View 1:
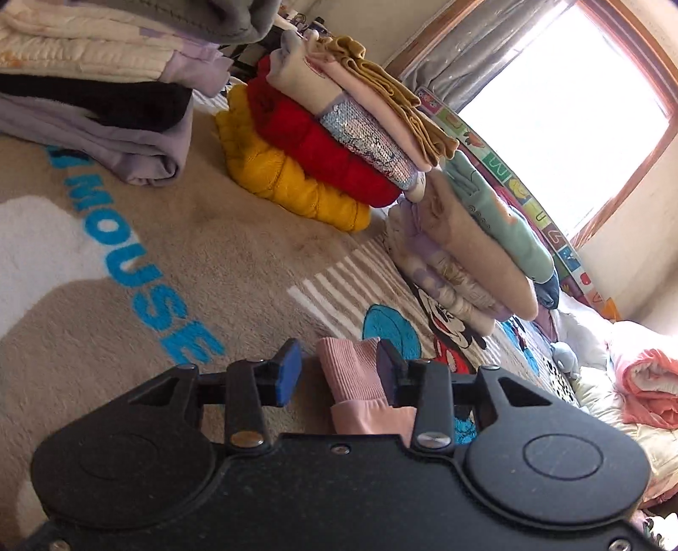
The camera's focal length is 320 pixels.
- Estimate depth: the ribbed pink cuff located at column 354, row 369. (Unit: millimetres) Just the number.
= 194
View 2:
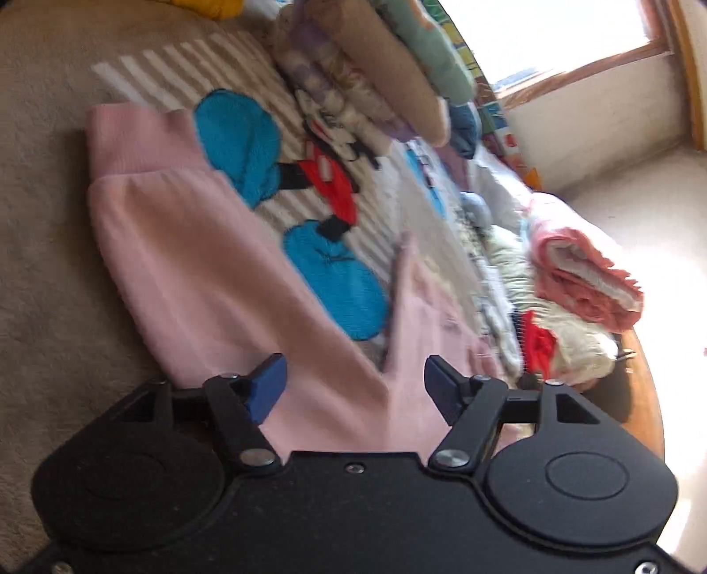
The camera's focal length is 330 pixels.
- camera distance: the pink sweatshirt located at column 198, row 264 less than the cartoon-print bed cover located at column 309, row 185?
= yes
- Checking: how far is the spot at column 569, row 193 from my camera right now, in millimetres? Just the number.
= 1839
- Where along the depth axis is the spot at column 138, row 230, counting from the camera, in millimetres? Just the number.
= 112
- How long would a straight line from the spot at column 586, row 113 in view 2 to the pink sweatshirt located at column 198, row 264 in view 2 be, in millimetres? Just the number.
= 2214
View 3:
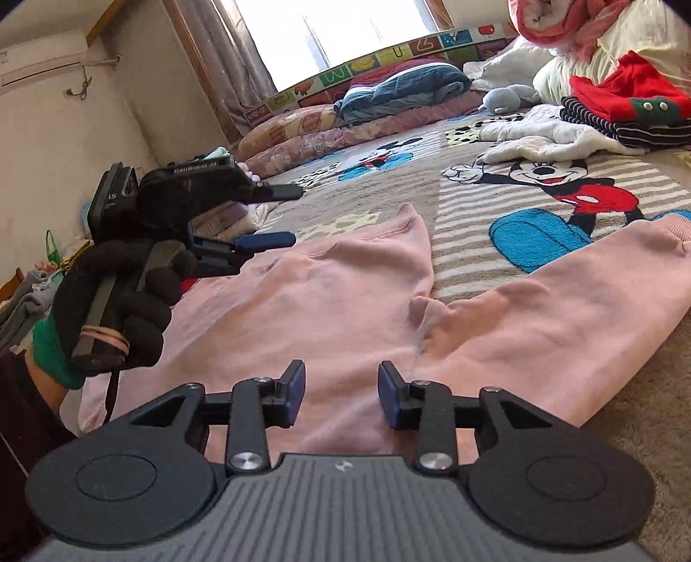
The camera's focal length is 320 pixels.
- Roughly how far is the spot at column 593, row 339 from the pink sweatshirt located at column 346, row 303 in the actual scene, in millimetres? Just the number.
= 184
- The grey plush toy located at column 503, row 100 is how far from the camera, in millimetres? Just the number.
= 757
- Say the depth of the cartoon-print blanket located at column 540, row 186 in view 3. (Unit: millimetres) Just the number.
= 304
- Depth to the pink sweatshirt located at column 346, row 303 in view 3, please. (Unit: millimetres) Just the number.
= 260
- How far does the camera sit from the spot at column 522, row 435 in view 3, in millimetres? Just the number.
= 58
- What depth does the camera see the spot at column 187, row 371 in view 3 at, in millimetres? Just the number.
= 263
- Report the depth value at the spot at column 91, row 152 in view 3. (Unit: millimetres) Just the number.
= 1605
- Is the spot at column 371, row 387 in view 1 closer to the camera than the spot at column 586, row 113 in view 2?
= yes
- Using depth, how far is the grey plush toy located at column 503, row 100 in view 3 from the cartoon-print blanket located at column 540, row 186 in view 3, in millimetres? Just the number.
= 696
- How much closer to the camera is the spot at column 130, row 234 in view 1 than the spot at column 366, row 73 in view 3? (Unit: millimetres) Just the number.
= 1261
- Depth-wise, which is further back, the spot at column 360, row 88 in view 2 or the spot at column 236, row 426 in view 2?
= spot at column 360, row 88 in view 2
